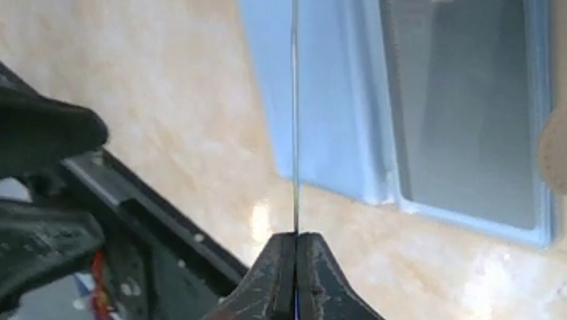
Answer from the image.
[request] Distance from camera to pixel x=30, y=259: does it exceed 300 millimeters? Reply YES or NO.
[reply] NO
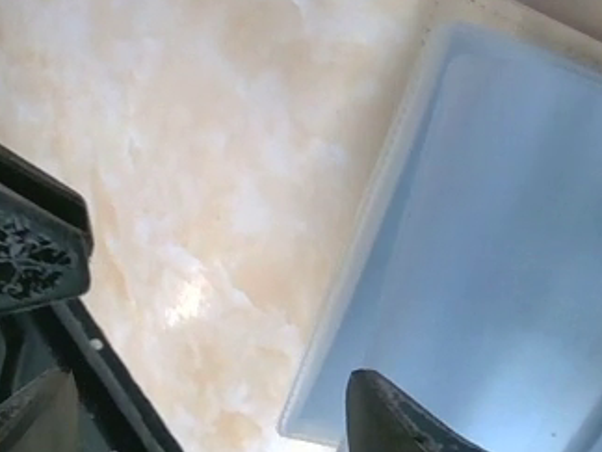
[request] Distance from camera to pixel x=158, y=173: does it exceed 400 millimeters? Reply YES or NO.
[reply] NO
